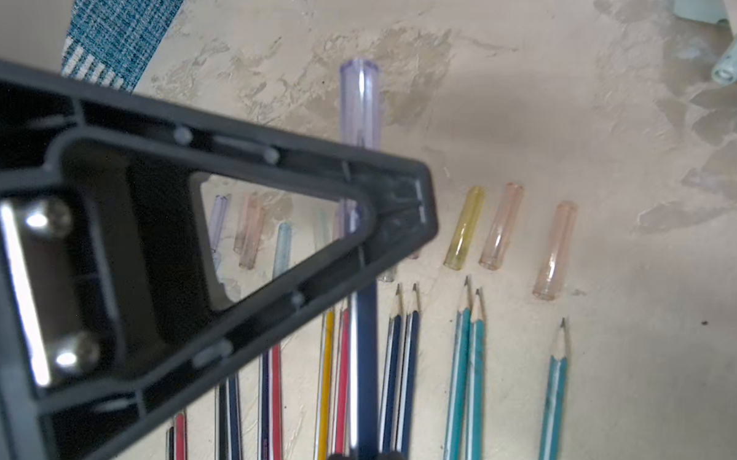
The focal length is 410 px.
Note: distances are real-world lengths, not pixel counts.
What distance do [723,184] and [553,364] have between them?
11.1cm

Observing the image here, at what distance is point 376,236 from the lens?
0.089 meters

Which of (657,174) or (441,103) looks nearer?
(657,174)

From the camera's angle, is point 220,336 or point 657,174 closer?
point 220,336

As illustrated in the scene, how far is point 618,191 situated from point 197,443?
0.980ft

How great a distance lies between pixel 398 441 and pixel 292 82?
0.298 m

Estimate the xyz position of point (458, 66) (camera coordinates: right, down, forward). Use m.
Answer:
(0.063, -0.107, 0.299)

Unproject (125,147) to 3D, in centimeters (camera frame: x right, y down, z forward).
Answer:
(-4.3, -1.3, 7.3)

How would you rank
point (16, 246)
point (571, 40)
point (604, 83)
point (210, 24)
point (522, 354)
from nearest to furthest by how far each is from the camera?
point (16, 246) < point (522, 354) < point (604, 83) < point (571, 40) < point (210, 24)

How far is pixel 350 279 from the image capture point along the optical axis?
0.281ft

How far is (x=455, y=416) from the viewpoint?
0.679 ft

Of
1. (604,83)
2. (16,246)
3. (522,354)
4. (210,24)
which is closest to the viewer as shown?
(16,246)

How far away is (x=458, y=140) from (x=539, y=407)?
0.515 feet

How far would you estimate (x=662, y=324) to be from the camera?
0.186 metres

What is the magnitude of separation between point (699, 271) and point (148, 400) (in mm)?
220

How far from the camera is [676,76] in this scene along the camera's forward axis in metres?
0.225

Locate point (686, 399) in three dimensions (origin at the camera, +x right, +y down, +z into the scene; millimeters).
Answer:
(133, 66, 172)

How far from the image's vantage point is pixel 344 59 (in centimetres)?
36.2

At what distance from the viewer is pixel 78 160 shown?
0.071 m

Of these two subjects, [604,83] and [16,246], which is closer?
[16,246]

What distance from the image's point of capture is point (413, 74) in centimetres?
31.7

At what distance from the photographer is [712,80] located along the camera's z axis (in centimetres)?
21.6

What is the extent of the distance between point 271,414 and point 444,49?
0.868 ft
